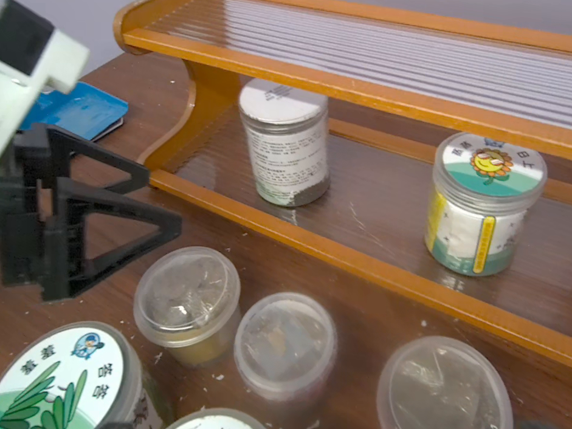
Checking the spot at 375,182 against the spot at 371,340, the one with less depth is the spot at 371,340.
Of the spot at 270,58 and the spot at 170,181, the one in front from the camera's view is the spot at 270,58.
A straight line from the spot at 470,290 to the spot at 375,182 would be 0.16 meters long.
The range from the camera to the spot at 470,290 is 0.35 meters.
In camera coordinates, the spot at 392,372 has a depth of 0.26 meters.
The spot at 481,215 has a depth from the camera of 0.31 meters.
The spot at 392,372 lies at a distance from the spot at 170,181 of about 0.33 meters.
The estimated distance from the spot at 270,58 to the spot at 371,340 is 0.25 meters.
